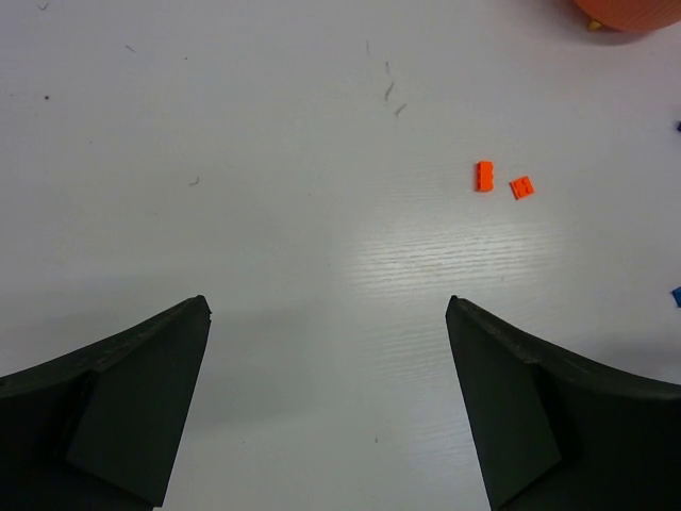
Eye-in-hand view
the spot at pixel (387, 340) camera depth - 324 millimetres.
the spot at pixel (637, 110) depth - 364 millimetres.
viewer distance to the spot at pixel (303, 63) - 330 millimetres.
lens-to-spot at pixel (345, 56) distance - 335 millimetres.
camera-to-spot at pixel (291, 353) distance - 314 millimetres.
